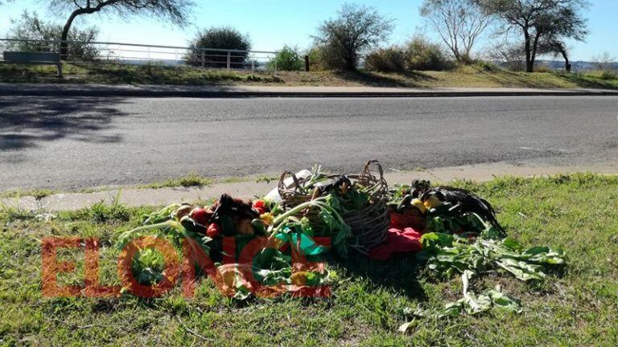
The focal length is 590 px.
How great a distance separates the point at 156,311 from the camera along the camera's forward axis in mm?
2883

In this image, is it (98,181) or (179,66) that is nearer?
(98,181)

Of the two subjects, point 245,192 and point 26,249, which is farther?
point 245,192

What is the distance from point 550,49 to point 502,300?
3769 centimetres

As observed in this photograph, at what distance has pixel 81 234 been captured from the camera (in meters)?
3.87

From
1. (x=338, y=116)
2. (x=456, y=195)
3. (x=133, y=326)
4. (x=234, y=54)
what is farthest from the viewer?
(x=234, y=54)

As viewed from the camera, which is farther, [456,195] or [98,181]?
[98,181]

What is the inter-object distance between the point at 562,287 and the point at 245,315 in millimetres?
1777

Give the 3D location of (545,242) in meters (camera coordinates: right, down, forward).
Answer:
(1.60, 0.47, 4.02)

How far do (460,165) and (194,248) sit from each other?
4804 mm

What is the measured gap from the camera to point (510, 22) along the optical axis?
35.5 metres

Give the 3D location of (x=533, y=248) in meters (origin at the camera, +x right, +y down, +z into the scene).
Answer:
(1.39, 0.47, 3.68)

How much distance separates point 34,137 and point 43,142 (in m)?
0.41

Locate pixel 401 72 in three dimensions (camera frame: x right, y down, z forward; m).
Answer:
(3.85, -4.18, 24.59)

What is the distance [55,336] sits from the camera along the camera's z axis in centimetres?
264

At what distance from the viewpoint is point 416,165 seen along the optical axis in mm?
7316

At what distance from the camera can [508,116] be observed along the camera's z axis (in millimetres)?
13461

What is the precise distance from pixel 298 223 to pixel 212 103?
1007 cm

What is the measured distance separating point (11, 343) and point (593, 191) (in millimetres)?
5133

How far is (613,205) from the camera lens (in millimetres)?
5121

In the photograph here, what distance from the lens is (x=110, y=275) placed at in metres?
3.22

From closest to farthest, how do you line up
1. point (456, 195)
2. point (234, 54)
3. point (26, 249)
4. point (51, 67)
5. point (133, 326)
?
point (133, 326) < point (26, 249) < point (456, 195) < point (51, 67) < point (234, 54)

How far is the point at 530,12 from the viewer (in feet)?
112
